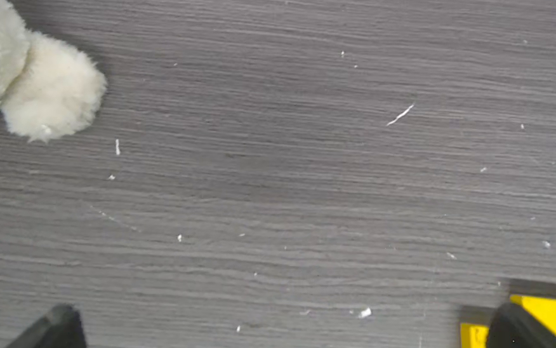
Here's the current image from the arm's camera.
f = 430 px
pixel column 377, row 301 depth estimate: 26.5 centimeters
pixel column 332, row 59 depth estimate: 29.6 centimeters
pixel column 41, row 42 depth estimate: 25.9 centimeters
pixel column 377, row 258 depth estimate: 27.0 centimeters
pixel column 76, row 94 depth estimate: 26.1 centimeters
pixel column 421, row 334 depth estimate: 26.3 centimeters
